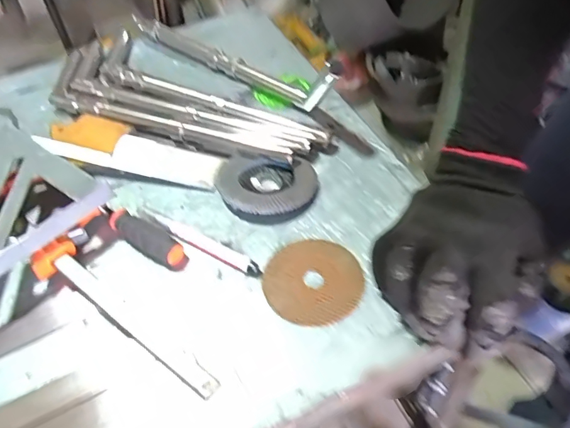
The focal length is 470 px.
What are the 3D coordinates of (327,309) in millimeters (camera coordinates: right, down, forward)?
(33, 75, 372)

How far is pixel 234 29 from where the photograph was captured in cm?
67.3

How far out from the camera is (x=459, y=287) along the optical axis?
313 millimetres

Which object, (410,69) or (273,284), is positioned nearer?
(273,284)

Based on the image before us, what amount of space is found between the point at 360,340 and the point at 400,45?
5.325 feet

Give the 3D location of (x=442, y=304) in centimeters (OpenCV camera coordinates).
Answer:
(10.6, 6.1, 31.8)

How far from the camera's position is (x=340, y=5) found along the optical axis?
6.158 ft

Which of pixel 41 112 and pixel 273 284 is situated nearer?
pixel 273 284

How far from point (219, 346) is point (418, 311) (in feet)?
0.493

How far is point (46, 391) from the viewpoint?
0.337 m

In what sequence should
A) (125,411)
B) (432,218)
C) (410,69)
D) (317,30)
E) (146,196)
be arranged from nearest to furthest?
(125,411), (432,218), (146,196), (410,69), (317,30)

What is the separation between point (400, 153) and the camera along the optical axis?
180.1 cm

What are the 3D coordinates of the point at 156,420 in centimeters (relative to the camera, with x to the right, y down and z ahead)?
(-8.7, 14.0, 32.2)

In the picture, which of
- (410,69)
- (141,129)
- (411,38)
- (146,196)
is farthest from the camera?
(411,38)

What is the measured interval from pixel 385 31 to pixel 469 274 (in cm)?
165.8

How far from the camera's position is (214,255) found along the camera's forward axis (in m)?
0.413

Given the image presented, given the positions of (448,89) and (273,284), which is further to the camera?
(448,89)

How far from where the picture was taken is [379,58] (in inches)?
68.43

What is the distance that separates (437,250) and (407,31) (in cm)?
161.3

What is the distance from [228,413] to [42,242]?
0.205 m

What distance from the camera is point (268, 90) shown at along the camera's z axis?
0.564m

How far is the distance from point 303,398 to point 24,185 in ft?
1.032

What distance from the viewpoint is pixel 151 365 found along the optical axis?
0.350 m
